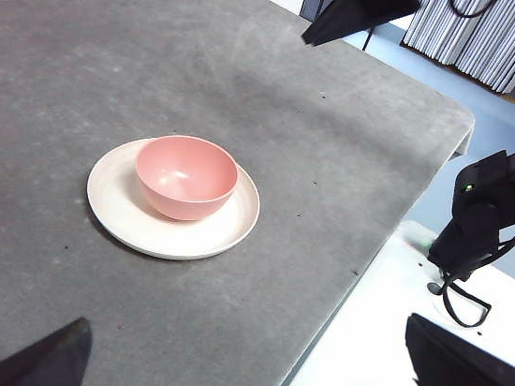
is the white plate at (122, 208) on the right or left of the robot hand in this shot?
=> Left
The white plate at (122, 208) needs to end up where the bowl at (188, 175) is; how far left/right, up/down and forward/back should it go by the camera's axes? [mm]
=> Right 70mm; up 44mm; forward 52mm
